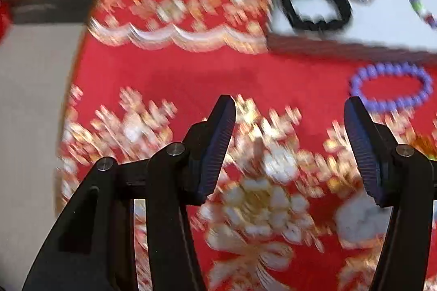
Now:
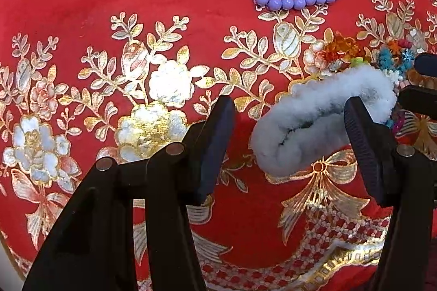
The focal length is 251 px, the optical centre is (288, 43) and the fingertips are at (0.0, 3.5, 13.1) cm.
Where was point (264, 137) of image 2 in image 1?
[347, 214]
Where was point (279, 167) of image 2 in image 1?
[354, 237]
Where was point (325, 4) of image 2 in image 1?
[412, 108]
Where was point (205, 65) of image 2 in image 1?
[310, 153]
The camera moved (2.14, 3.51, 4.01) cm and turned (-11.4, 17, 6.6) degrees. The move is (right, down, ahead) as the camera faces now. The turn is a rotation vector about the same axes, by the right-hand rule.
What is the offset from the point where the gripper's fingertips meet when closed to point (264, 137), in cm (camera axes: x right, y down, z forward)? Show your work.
Same point in image 1: (347, 214)
Lens distortion: too large to triangulate
Estimated depth ≈ 11.7 cm
Right of the camera ≈ -1.2 cm
Down from the camera ≈ 4.7 cm
Offset = (right, down, depth) − fingertips = (-1.2, 4.7, 11.7) − (0.0, 3.5, 13.1) = (-1.2, 1.2, -1.4) cm
Would the fingertips close on that exact spot? yes
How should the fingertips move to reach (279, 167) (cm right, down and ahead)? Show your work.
Same point in image 1: (354, 237)
Lens distortion: too large to triangulate
Estimated depth ≈ 11.5 cm
Right of the camera ≈ -0.5 cm
Down from the camera ≈ 6.2 cm
Offset = (right, down, depth) − fingertips = (-0.5, 6.2, 11.5) − (0.0, 3.5, 13.1) = (-0.5, 2.7, -1.6) cm
Would the fingertips close on that exact spot? no
